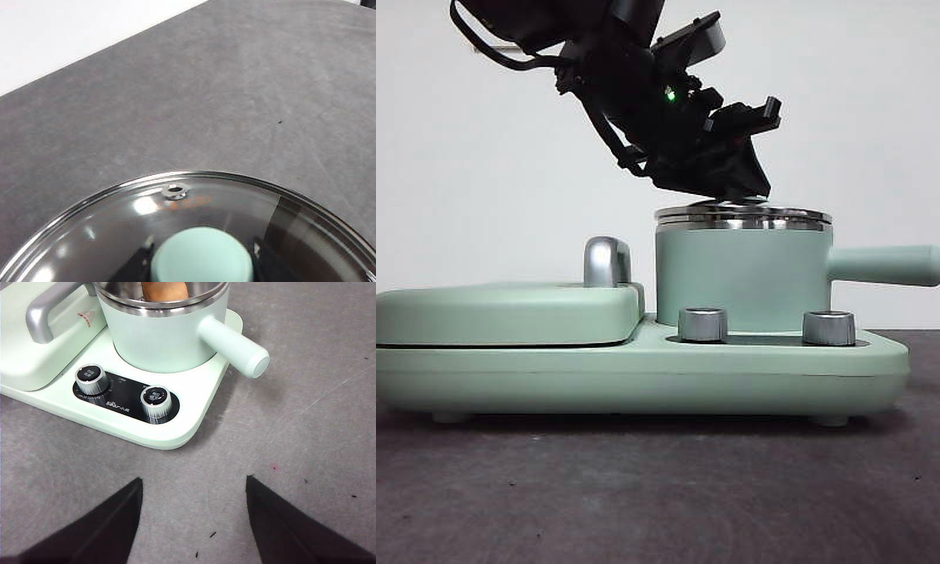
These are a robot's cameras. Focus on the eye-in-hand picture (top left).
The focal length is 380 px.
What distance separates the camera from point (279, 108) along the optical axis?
0.459 m

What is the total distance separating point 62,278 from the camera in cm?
15.7

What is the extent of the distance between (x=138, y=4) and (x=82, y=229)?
0.478 metres

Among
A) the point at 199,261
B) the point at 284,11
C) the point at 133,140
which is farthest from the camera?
the point at 284,11

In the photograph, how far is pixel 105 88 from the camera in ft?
1.614

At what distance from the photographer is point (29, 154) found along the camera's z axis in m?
0.404

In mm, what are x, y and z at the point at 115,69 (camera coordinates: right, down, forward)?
(-99, -98, 526)

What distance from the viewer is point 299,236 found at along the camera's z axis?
6.71 inches

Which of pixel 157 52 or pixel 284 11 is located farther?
pixel 284 11

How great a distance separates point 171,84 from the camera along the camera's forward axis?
0.498m

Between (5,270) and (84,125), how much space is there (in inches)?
11.88

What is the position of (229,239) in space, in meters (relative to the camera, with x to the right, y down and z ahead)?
(0.012, 0.028, 0.107)

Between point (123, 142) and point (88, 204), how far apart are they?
0.245 metres

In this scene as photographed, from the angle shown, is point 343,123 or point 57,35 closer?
point 343,123

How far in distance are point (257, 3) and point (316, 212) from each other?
582mm

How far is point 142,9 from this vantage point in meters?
0.588

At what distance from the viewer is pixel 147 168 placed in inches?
15.24

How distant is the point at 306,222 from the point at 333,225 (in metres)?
0.012

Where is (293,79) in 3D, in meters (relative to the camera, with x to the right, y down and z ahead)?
(0.141, -0.082, 0.504)

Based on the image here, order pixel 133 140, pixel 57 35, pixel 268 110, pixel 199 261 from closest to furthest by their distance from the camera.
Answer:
pixel 199 261, pixel 133 140, pixel 268 110, pixel 57 35

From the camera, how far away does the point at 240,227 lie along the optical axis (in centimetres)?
17.7

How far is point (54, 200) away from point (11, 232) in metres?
0.044

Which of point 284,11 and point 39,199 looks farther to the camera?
point 284,11
